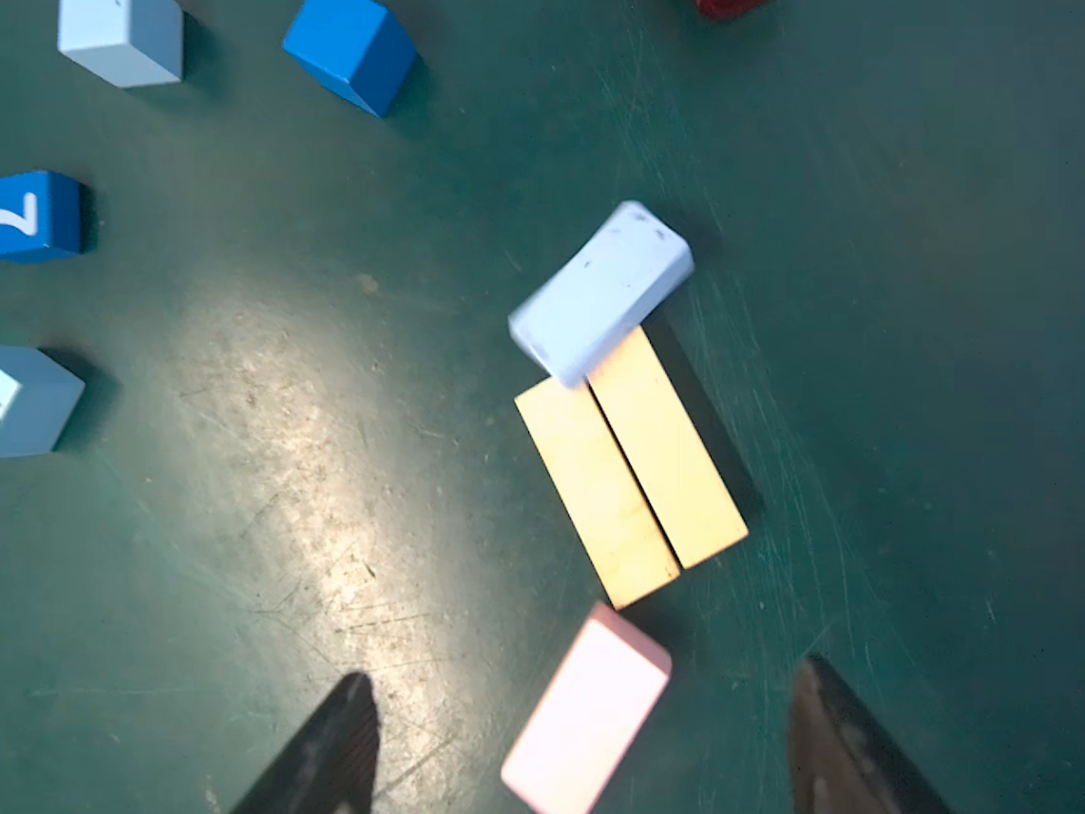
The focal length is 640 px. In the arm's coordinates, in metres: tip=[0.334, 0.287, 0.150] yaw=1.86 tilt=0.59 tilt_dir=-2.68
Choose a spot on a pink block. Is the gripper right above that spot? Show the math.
Pink block: pixel (585, 722)
Going straight down, the gripper lands at: (597, 544)
Gap right in the picture ≈ -0.004 m
Gap up in the picture ≈ -0.049 m
Picture right, in the arm's axes = (cos(yaw), sin(yaw)) = (cos(1.86), sin(1.86)) = (-0.285, 0.958)
Picture up, in the arm's axes = (-sin(yaw), cos(yaw)) = (-0.958, -0.285)
Move = gap right × picture right + gap up × picture up = -0.004 × (-0.285, 0.958) + (-0.049) × (-0.958, -0.285) = (0.048, 0.010) m
New position = tip + move = (0.334, 0.287) + (0.048, 0.010) = (0.382, 0.297) m
Length of the move = √(0.048² + 0.010²) = 0.049 m
Lined up (within 0.02 m)? 0.049 ≥ 0.02, so no
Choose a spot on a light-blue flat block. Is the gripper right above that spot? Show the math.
Light-blue flat block: pixel (602, 293)
Going straight down, the gripper lands at: (597, 544)
Gap right in the picture ≈ 0.003 m
Gap up in the picture ≈ 0.077 m
Picture right, in the arm's axes = (cos(yaw), sin(yaw)) = (cos(1.86), sin(1.86)) = (-0.285, 0.958)
Picture up, in the arm's axes = (-sin(yaw), cos(yaw)) = (-0.958, -0.285)
Move = gap right × picture right + gap up × picture up = 0.003 × (-0.285, 0.958) + 0.077 × (-0.958, -0.285) = (-0.075, -0.019) m
New position = tip + move = (0.334, 0.287) + (-0.075, -0.019) = (0.259, 0.268) m
Length of the move = √((-0.075)² + (-0.019)²) = 0.077 m
Lined up (within 0.02 m)? 0.077 ≥ 0.02, so no
